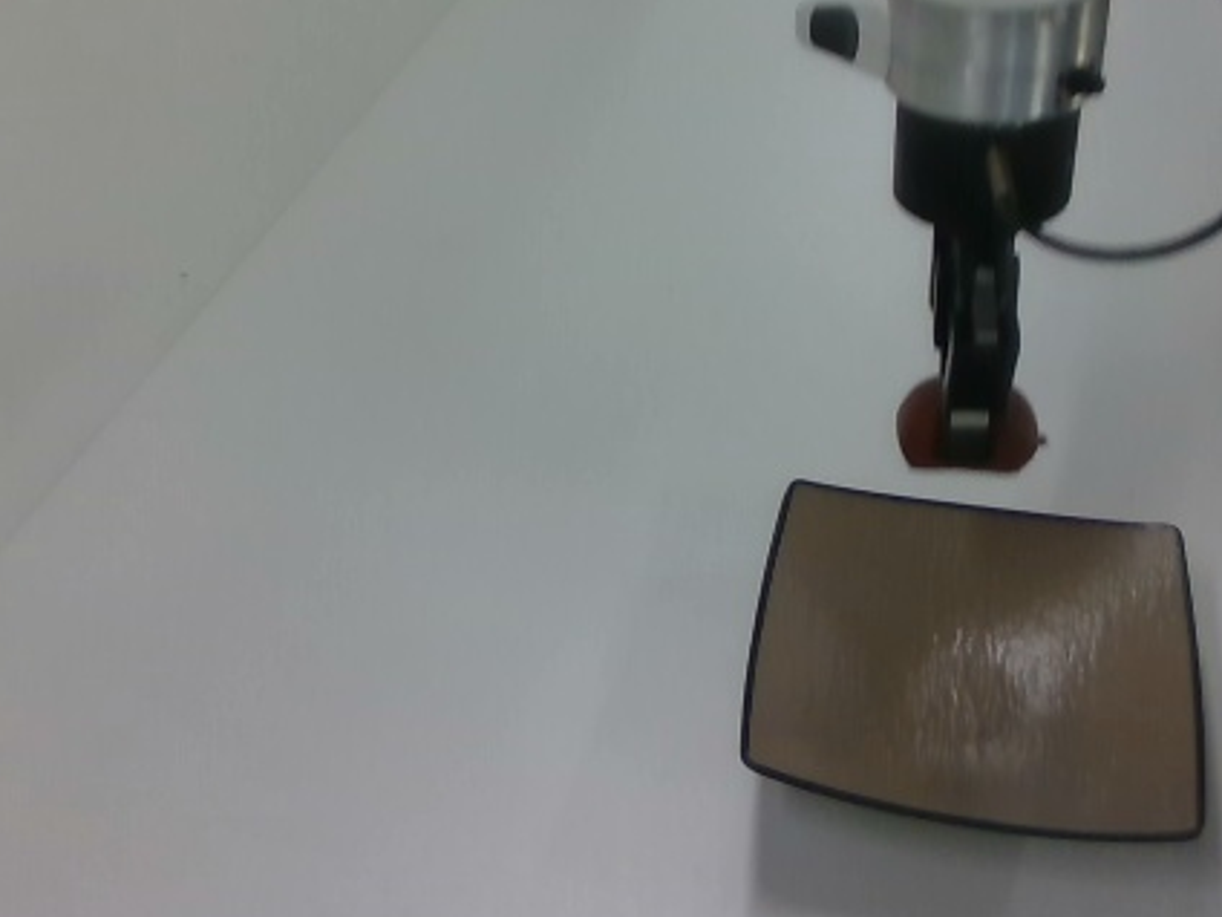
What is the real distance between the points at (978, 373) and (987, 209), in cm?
7.1
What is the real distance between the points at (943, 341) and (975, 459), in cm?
6.4
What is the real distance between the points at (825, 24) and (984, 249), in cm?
11.9
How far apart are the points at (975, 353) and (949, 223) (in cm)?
5.5
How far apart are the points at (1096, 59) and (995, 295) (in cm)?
10.7
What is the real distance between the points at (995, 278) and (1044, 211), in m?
0.03
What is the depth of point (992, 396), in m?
0.77
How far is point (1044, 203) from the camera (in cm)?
73.2
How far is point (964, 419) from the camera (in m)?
0.80
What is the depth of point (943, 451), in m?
0.81
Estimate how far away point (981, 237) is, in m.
0.74
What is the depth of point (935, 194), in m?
0.74
